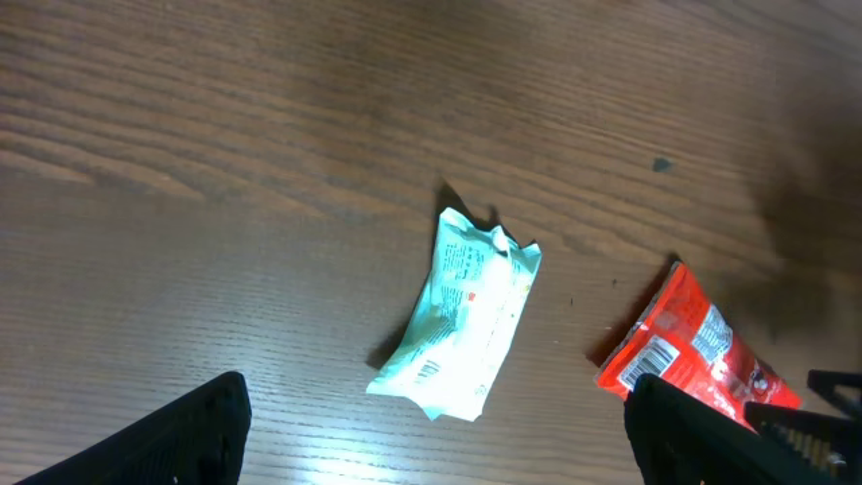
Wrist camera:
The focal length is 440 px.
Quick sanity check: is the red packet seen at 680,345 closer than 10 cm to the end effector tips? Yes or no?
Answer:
No.
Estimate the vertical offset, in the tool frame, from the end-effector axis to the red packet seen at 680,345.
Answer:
13.0 cm down.
